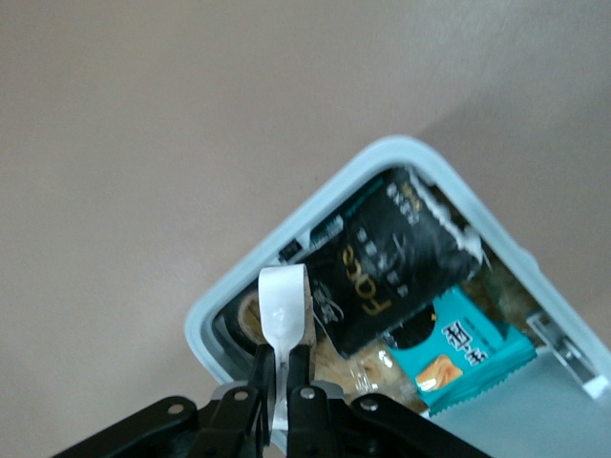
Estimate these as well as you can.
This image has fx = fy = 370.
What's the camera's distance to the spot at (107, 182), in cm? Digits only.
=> 32.9
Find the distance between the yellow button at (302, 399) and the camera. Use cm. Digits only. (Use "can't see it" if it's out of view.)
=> can't see it
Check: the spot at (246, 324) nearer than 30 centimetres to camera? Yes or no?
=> yes
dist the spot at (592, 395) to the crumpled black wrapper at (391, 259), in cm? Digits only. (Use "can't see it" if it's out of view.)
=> 9.2
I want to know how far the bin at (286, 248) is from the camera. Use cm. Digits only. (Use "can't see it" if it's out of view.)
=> 17.2
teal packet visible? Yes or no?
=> yes
